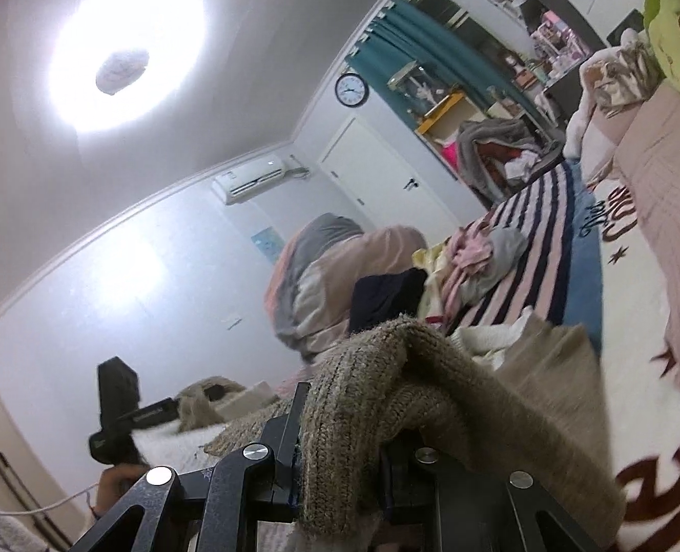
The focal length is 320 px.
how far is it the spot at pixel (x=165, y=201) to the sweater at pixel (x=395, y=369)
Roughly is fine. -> About 3.3 metres
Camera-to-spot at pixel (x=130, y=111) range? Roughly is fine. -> About 1.7 metres
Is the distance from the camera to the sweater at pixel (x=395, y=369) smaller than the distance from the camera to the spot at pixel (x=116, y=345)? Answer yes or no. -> Yes
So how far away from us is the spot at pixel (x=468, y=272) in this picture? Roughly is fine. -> About 0.7 metres
